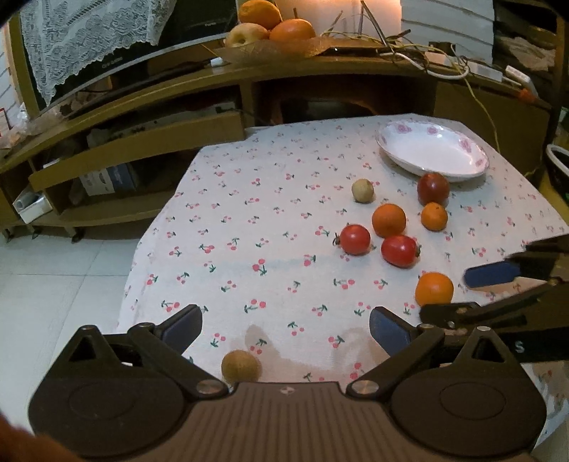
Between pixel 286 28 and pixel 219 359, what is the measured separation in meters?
0.49

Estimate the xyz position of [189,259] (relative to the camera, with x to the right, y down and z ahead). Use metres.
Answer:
(-0.098, 0.013, 0.254)

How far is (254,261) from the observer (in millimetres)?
247

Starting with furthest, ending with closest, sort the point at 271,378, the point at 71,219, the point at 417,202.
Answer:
the point at 71,219, the point at 417,202, the point at 271,378

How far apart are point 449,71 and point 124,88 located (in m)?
0.79

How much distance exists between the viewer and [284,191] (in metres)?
0.32

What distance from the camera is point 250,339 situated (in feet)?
0.63

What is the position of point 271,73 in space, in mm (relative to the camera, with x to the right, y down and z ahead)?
(-26, -298, 387)

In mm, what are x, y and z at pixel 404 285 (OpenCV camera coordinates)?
(102, 34, 213)

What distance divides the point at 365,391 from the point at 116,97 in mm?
742

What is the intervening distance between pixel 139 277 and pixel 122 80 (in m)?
0.75

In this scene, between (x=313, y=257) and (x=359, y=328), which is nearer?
(x=359, y=328)

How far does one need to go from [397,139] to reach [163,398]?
0.43m

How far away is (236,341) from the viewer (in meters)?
0.19

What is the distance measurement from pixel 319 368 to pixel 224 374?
0.214ft

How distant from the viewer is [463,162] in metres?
0.32

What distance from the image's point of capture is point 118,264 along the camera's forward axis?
0.62 m

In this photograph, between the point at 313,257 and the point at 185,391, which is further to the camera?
the point at 313,257

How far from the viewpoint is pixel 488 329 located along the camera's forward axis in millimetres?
74

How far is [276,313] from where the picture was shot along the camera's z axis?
0.21 metres

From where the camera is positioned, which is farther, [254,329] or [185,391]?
[254,329]

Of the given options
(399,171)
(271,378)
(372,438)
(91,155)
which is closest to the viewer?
(372,438)

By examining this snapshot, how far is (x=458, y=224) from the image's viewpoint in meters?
0.26
